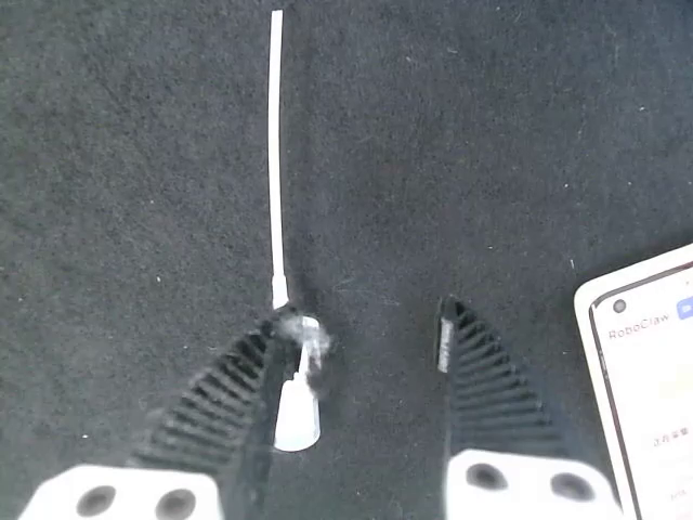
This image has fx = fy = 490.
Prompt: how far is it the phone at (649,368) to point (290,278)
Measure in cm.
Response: ~13.8 centimetres

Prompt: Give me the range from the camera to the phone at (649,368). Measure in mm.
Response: ~184 millimetres

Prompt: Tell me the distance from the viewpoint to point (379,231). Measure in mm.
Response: ~170 millimetres

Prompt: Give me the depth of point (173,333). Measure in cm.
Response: ~16.9 centimetres

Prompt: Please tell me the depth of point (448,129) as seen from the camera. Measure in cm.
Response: ~16.7 centimetres

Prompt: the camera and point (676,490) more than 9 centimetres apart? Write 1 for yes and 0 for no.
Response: 1

